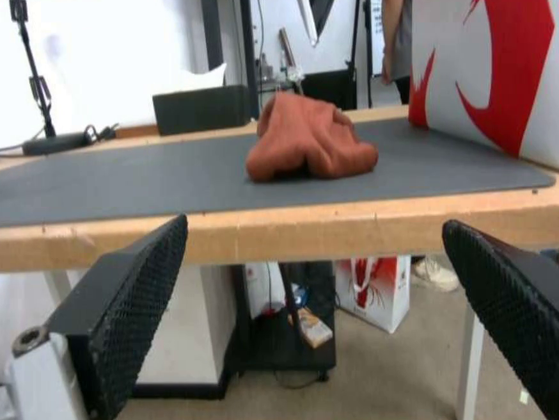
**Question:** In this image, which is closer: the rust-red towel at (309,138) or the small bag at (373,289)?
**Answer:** That's the rust-red towel.

